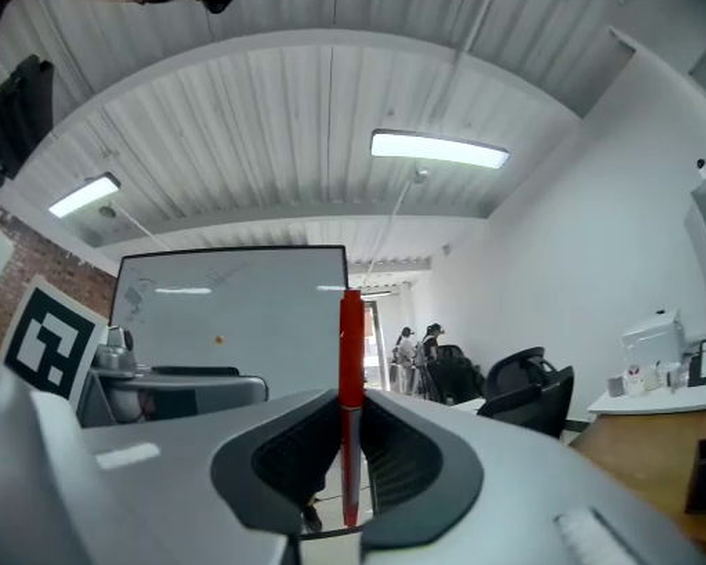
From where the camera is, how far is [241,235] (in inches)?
106.34

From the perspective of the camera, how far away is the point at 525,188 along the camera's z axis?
180.7 cm

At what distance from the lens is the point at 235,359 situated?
72.0 cm

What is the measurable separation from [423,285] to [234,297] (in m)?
4.13

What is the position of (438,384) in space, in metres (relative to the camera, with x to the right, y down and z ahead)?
(0.768, 0.915, 1.677)

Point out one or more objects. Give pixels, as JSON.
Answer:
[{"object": "red marker", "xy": [350, 395]}]

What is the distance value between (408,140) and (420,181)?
1.589 feet

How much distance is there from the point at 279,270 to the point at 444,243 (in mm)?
3341

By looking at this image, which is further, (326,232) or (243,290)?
(326,232)

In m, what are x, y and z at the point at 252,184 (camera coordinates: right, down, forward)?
(-1.024, -1.001, 1.901)

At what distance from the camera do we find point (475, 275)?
280.9 cm

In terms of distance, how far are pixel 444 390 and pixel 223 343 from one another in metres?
1.75

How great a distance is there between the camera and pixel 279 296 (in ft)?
2.74

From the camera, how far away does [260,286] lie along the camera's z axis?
2.728ft

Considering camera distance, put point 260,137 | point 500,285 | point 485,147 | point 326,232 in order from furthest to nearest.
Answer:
point 326,232, point 500,285, point 260,137, point 485,147

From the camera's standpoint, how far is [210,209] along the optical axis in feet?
6.91

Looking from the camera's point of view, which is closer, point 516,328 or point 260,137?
point 260,137

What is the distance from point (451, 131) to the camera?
151.0 centimetres
